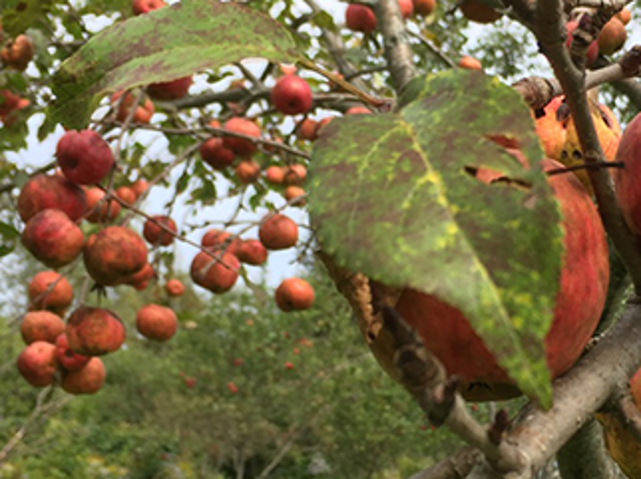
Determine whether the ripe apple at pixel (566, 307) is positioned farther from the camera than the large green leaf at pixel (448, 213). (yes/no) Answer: yes
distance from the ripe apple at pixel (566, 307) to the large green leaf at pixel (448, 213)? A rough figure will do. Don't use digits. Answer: seven centimetres
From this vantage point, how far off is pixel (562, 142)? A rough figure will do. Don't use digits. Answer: forty-one centimetres
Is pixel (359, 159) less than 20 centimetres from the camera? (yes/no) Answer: no
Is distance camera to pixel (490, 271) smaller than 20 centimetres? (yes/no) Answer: no
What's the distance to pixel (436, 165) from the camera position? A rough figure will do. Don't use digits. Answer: twenty-seven centimetres
